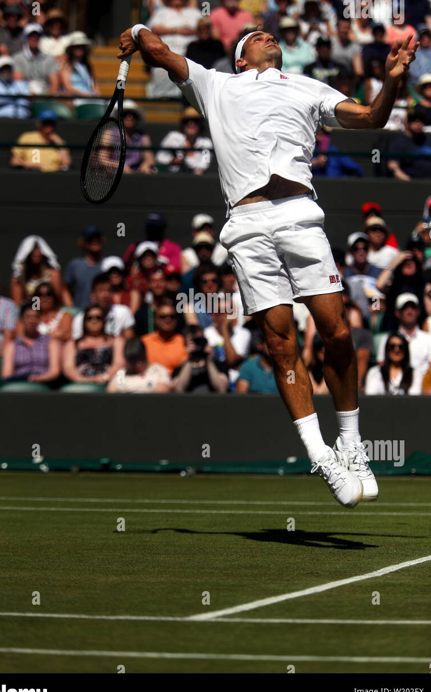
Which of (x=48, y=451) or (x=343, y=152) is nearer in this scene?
(x=48, y=451)

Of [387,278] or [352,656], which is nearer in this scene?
[352,656]

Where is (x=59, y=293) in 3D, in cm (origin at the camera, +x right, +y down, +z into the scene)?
(-164, -55, 1366)

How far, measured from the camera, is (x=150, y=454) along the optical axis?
12.0 m

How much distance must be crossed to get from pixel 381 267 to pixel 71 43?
17.8 feet

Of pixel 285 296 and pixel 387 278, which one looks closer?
pixel 285 296

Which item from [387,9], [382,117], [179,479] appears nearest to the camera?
[382,117]

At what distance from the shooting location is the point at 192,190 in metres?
15.8

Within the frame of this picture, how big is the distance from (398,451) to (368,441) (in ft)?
1.03

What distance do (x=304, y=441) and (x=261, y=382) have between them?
5505mm

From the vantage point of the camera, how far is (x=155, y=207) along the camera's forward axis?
15.8m

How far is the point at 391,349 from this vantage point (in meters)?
12.3

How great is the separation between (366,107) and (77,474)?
5769 mm

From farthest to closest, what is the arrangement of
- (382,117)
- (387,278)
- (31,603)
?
(387,278) > (382,117) > (31,603)

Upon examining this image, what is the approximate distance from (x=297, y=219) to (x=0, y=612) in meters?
2.83

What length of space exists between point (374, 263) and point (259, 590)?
9.53 m

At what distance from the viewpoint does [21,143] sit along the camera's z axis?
15.4 meters

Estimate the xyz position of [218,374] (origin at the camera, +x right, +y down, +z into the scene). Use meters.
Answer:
(0.03, 0.27, 12.34)

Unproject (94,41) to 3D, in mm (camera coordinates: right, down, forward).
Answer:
(-2039, -5117, 21880)

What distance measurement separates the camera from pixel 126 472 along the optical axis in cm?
1174

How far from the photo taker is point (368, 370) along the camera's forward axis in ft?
40.6

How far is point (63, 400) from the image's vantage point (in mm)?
12006
